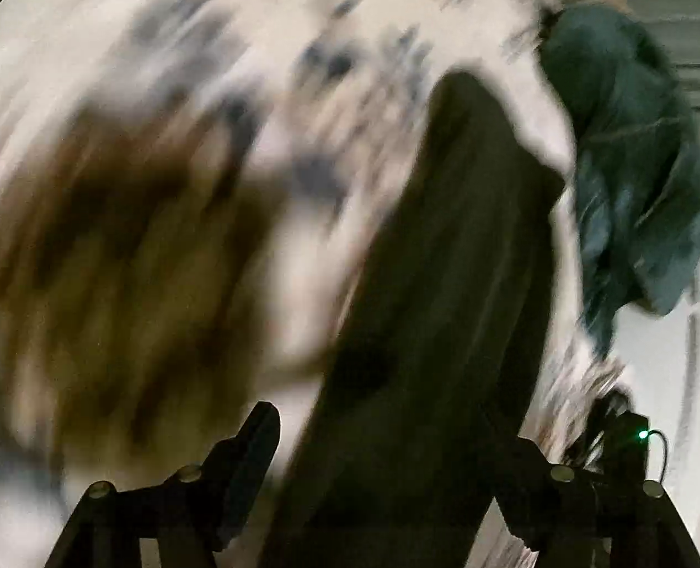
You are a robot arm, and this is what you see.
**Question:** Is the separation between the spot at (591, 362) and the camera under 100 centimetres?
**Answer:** yes

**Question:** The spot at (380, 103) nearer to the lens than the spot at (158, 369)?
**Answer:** no

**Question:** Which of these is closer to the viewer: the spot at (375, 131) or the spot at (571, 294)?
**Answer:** The spot at (375, 131) is closer to the camera.

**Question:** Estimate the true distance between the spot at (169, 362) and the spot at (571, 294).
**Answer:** About 58.5 centimetres.

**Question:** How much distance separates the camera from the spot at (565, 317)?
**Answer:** 47.1 centimetres from the camera.

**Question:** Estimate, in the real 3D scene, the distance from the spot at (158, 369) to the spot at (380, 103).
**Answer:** 21.5 centimetres

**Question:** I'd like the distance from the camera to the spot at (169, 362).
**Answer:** Roughly 13.3 centimetres from the viewpoint.

